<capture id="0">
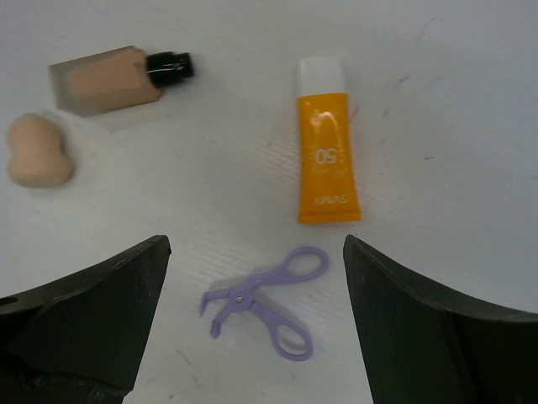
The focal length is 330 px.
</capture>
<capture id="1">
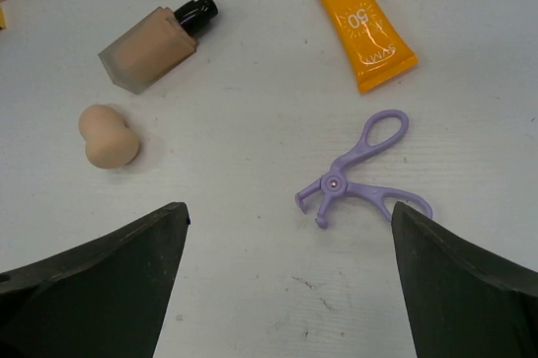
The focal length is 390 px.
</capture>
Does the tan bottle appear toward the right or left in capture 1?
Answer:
left
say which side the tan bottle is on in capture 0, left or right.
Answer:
left
